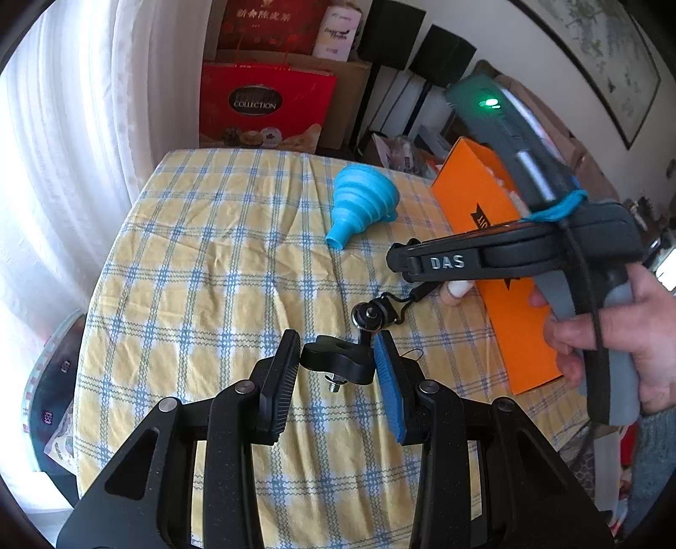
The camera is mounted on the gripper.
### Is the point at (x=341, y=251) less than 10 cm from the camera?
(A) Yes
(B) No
B

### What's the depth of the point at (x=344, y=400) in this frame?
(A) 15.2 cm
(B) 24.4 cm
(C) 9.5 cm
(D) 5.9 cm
A

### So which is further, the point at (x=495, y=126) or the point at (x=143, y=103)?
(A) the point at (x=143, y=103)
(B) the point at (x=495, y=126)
A

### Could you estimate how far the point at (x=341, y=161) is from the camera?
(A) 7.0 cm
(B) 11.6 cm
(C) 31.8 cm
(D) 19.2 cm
C

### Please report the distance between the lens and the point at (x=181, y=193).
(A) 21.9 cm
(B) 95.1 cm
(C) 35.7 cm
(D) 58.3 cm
A

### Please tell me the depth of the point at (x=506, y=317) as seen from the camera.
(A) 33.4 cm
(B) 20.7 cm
B

